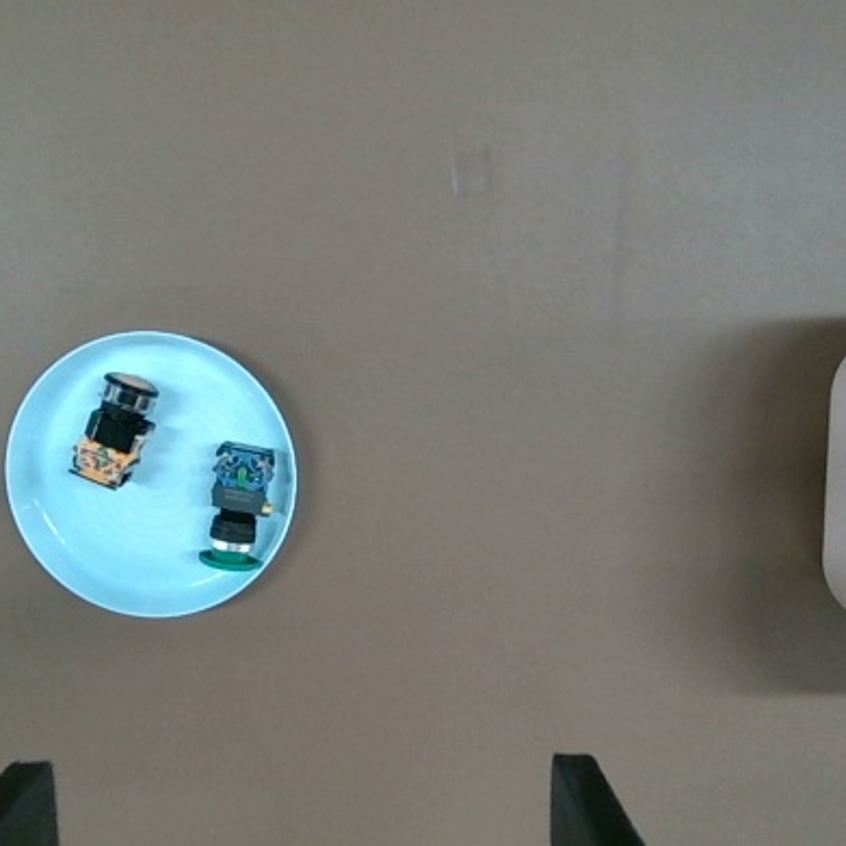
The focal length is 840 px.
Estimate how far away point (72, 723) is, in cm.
57.8
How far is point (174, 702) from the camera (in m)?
0.58
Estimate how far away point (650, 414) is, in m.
0.54
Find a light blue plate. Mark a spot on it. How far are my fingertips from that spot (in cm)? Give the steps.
Where the fingertips would meet: at (308, 774), depth ≈ 16.4 cm
Light blue plate: at (122, 546), depth ≈ 55.7 cm
Ahead = object depth - fingertip depth = 55.7 - 16.4 = 39.3 cm
Right of the fingertips ≈ -14.9 cm
Down from the fingertips ≈ -0.3 cm
Distance = √(ahead² + right² + down²) = √(39.3² + (-14.9)² + (-0.3)²) = 42.0 cm
